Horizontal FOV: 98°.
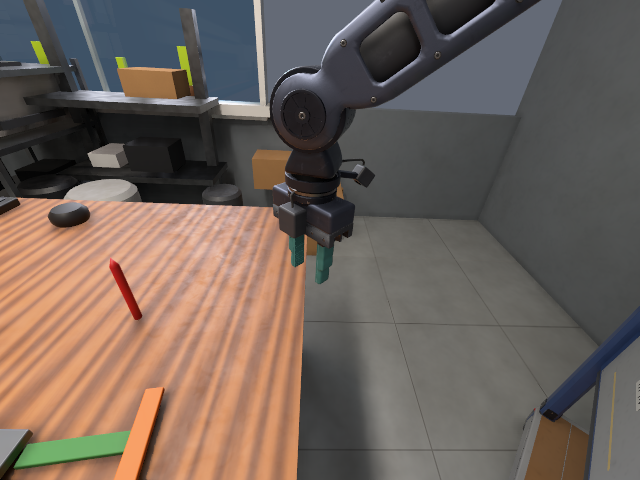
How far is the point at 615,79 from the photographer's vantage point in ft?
4.781

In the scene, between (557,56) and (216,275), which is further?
(557,56)

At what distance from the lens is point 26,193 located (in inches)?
64.28

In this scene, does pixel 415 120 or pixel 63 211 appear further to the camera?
pixel 415 120

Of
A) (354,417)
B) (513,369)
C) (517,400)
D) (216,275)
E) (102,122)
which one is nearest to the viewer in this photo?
(216,275)

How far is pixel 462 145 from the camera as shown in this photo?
87.34 inches

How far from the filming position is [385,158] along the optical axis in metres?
2.268

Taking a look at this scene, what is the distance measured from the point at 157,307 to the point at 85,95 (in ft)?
6.117

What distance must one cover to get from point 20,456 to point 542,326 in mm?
2079

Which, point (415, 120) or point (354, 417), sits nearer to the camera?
point (354, 417)

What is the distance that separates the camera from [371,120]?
2104mm

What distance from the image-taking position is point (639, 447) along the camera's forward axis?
0.513 meters

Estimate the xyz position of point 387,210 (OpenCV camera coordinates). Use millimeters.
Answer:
(615, -269, 2537)

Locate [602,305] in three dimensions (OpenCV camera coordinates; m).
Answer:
(1.506, 0.349, 1.484)

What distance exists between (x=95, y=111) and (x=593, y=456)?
2.939 meters

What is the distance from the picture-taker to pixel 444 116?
2095mm

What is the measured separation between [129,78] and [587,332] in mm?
2954

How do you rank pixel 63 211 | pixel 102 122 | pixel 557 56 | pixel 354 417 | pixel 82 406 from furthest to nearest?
pixel 102 122
pixel 557 56
pixel 354 417
pixel 63 211
pixel 82 406

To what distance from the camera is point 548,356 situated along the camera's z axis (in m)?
1.428

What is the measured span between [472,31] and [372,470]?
4.150 feet

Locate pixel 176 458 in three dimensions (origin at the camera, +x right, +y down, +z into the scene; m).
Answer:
(-0.202, 0.308, 0.393)

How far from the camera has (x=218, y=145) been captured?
2.192 meters

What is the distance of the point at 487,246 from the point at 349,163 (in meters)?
1.304
